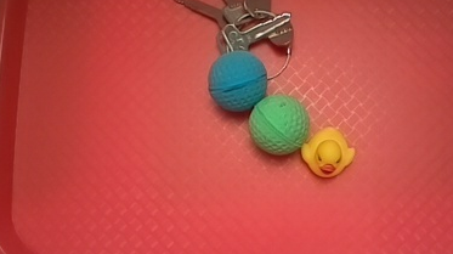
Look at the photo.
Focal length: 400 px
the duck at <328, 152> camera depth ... 26 cm
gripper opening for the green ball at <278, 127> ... 4 cm
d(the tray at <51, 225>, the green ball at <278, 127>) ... 18 cm
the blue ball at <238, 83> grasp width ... 4 cm
